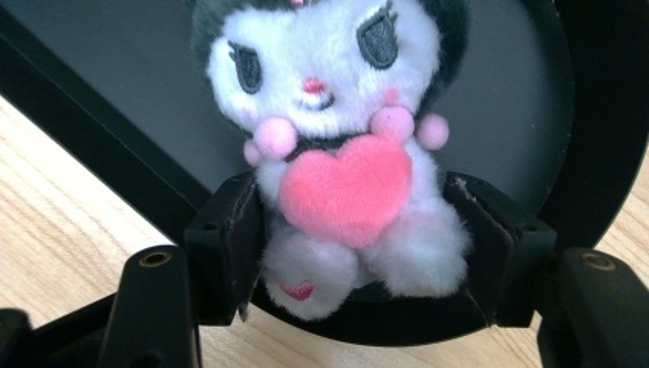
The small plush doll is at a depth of 8 cm.
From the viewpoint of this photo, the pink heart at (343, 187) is 7 cm away.
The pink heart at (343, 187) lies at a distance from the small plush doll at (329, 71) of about 3 cm.
